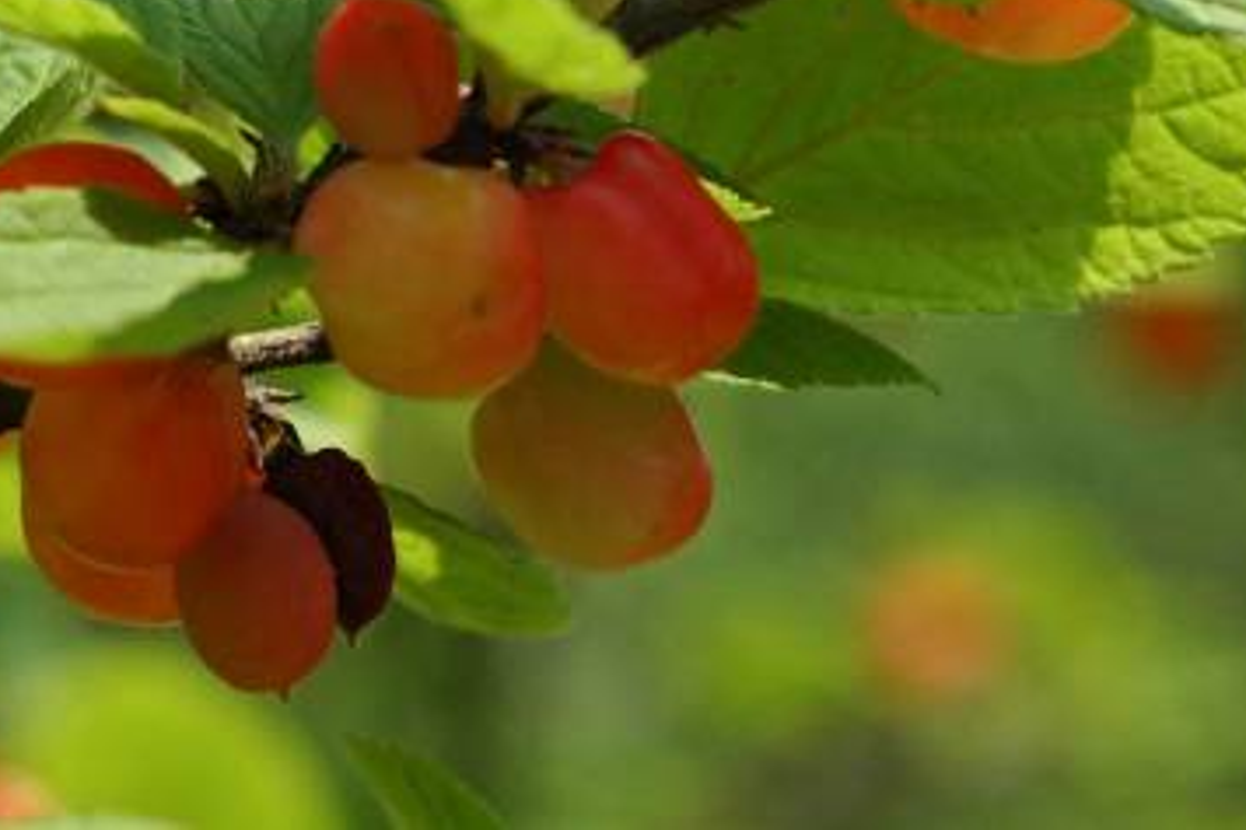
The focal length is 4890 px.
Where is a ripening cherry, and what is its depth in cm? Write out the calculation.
Pixel: (642, 264)
Endpoints: (593, 159), (701, 369)
Apparent span = √((701 − 593)² + (369 − 159)²) = 236 px
True span ≈ 1.2 cm
Depth = focal length × true span / apparent span = 4890 × 1.2 / 236 = 24.9 cm
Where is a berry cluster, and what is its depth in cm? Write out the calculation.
Pixel: (526, 292)
Endpoints: (323, 33), (694, 530)
Apparent span = √((694 − 323)² + (530 − 33)²) = 620 px
True span ≈ 3.3 cm
Depth = focal length × true span / apparent span = 4890 × 3.3 / 620 = 26.0 cm
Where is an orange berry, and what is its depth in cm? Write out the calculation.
Pixel: (425, 274)
Endpoints: (327, 180), (516, 369)
Apparent span = √((516 − 327)² + (369 − 180)²) = 267 px
True span ≈ 1.4 cm
Depth = focal length × true span / apparent span = 4890 × 1.4 / 267 = 25.6 cm
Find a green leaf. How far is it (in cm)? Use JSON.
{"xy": [992, 155], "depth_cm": 28.7}
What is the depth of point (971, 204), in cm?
28.8
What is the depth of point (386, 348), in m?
0.253
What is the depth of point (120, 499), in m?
0.263
